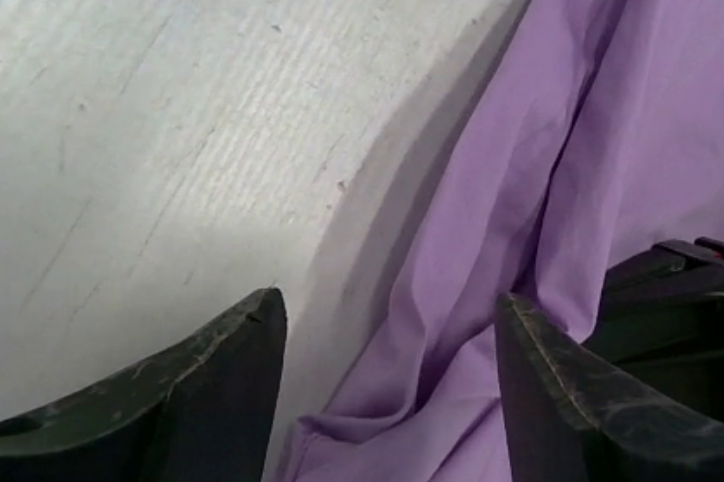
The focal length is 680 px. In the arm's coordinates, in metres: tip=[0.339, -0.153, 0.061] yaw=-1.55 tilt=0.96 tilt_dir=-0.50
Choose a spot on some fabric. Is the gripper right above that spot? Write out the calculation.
Fabric: at (622, 87)
Going straight down, the gripper lands at: (295, 279)
Gap right in the picture ≈ 0.101 m
Gap up in the picture ≈ 0.057 m
Picture right, in the arm's axes = (cos(yaw), sin(yaw)) = (cos(-1.55), sin(-1.55)) = (0.021, -1.000)
Picture up, in the arm's axes = (-sin(yaw), cos(yaw)) = (1.000, 0.021)
Move = gap right × picture right + gap up × picture up = 0.101 × (0.021, -1.000) + 0.057 × (1.000, 0.021) = (0.059, -0.100) m
New position = tip + move = (0.339, -0.153) + (0.059, -0.100) = (0.398, -0.253) m
Length of the move = √(0.059² + (-0.100)²) = 0.116 m
Lined up (within 0.02 m)? 0.116 ≥ 0.02, so no
